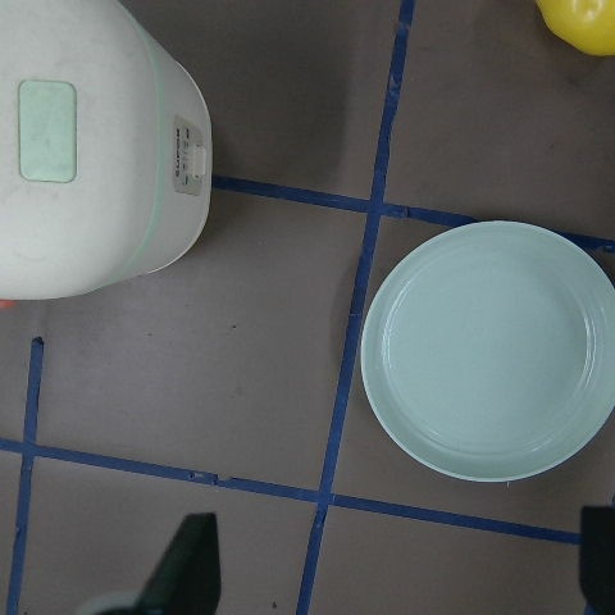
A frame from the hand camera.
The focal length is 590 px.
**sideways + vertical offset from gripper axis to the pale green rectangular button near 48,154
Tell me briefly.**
Move 15.1cm to the left and 11.8cm up.

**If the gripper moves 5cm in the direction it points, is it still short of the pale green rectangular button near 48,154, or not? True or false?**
true

